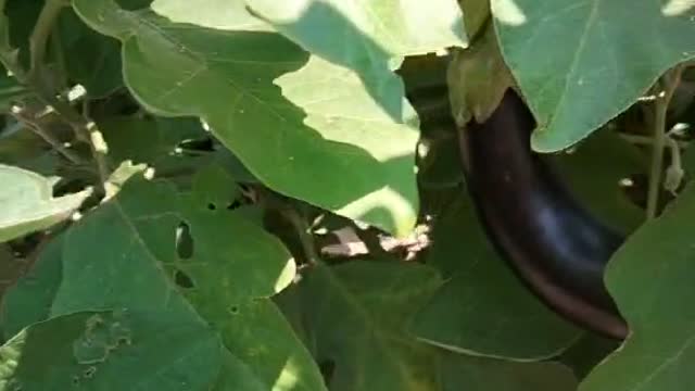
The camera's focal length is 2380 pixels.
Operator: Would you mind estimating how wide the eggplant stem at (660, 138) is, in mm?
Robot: 7 mm
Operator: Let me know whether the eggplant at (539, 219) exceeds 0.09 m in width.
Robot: Nope
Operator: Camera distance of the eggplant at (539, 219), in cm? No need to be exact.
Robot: 144 cm
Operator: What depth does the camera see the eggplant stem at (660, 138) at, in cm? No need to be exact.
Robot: 149 cm
